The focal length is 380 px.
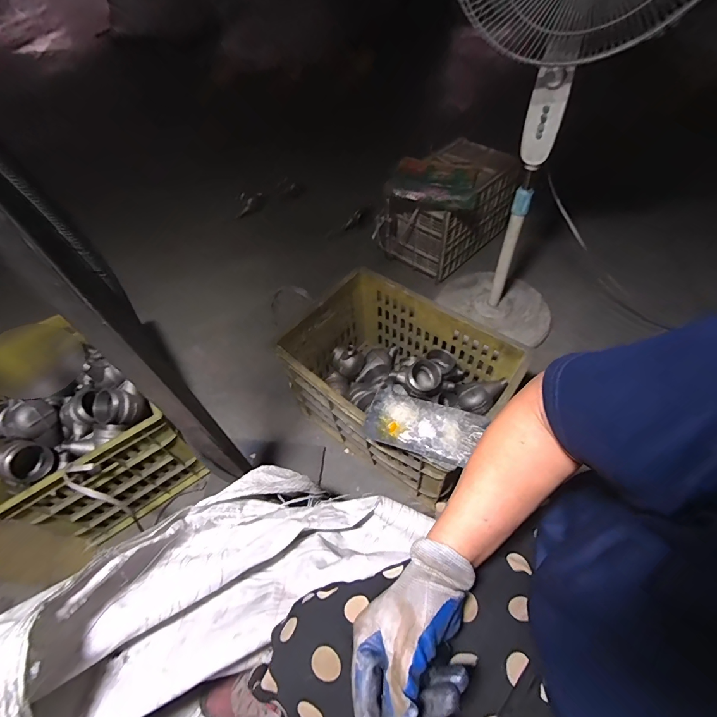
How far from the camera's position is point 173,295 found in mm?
1502

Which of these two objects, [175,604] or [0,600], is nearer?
[175,604]

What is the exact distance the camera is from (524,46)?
659mm

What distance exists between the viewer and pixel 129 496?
93.7 cm

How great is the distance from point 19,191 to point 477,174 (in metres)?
1.302

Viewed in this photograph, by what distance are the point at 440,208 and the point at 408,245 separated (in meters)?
0.244

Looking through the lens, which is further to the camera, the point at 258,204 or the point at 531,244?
the point at 258,204

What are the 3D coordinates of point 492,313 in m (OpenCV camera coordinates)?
(0.453, -0.153, 1.277)

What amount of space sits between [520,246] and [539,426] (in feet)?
4.503

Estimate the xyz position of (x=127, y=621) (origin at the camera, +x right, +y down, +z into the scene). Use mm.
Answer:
(-323, 367, 528)

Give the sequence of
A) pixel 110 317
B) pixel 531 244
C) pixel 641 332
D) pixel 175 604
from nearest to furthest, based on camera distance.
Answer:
pixel 110 317, pixel 175 604, pixel 641 332, pixel 531 244

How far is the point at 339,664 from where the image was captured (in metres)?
0.336

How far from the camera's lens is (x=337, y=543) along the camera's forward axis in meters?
0.718

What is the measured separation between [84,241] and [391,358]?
34.76 inches

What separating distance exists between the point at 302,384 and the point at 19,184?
0.675m

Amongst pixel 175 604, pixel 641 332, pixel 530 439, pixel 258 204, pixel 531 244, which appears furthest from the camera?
pixel 258 204

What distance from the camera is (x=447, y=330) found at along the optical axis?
0.987 m

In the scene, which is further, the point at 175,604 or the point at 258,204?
the point at 258,204

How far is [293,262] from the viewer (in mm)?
1913

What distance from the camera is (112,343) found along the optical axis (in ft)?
1.393

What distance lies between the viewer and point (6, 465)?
0.747m

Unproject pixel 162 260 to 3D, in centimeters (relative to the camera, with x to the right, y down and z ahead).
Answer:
(-80.9, -40.4, 155.9)

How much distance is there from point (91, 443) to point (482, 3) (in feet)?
3.602
